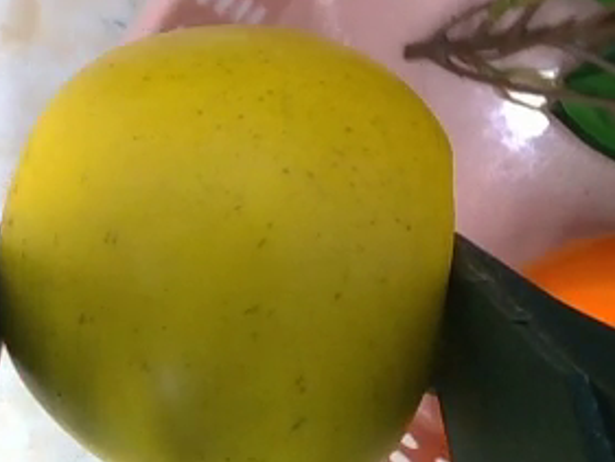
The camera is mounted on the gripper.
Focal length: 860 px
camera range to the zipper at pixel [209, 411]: No zipper in this image
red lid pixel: Can't see any red lid
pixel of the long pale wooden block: Not in this picture
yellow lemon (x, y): [230, 257]
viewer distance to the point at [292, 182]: 11.4 cm
